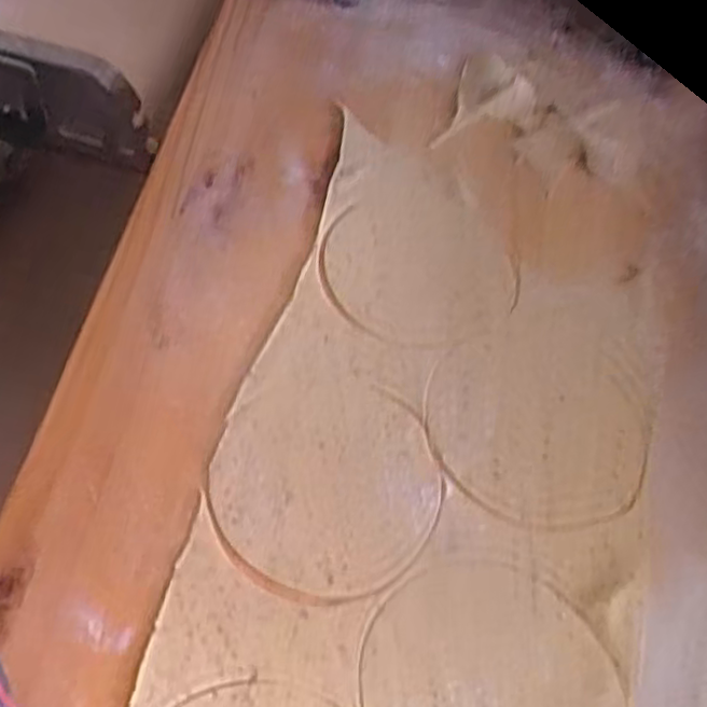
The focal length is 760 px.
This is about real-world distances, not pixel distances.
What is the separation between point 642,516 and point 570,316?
5.75 inches

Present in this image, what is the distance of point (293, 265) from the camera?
532 millimetres

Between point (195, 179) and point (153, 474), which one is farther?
point (195, 179)

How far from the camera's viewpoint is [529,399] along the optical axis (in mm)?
489

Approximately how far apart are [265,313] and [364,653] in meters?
0.224

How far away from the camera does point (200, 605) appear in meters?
0.405

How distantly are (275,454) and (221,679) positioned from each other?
0.419 ft

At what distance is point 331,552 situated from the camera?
428 millimetres

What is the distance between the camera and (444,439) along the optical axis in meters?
0.474

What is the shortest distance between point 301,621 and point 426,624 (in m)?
0.068

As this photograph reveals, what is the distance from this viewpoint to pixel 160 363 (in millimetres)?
488

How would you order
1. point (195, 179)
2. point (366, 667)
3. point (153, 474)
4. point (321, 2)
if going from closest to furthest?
point (366, 667)
point (153, 474)
point (195, 179)
point (321, 2)

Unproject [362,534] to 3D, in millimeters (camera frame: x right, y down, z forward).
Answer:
(5, 103, 433)

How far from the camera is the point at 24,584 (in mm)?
403

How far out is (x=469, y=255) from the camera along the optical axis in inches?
21.29

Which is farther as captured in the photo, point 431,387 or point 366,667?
point 431,387

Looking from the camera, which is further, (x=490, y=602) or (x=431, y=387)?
(x=431, y=387)

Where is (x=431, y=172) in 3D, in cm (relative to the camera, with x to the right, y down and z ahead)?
(6.1, -14.1, 59.0)

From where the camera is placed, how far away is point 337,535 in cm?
43.3

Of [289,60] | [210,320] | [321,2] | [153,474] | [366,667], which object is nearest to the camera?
[366,667]

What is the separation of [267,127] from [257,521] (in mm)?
328

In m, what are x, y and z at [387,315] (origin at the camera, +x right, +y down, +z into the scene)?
(0.023, -0.026, 0.513)

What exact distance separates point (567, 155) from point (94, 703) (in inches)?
20.02
